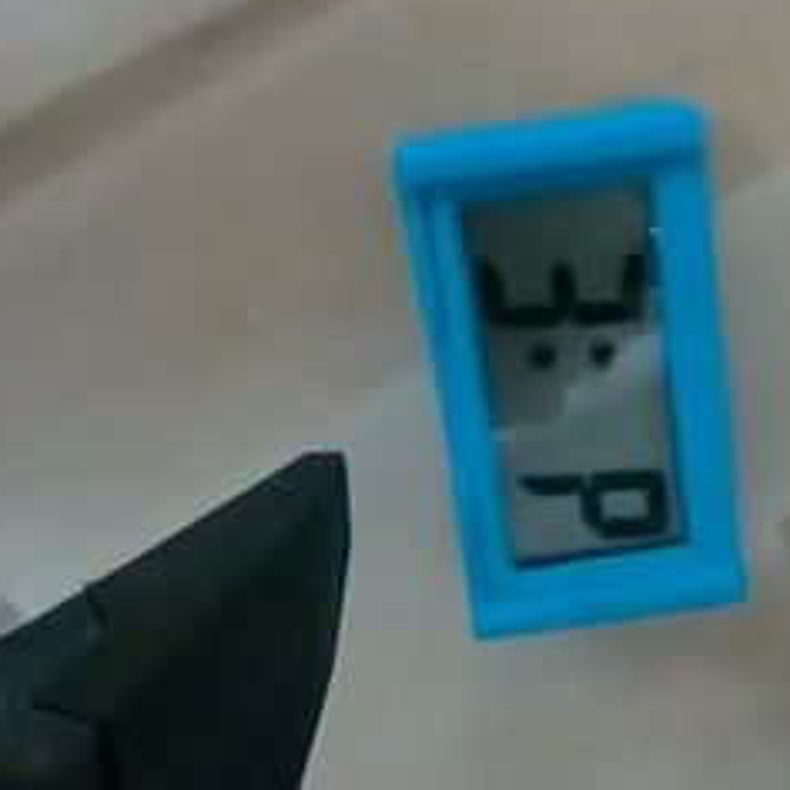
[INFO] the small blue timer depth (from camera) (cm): 12.5
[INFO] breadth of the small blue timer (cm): 3.4
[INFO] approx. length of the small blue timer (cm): 6.2
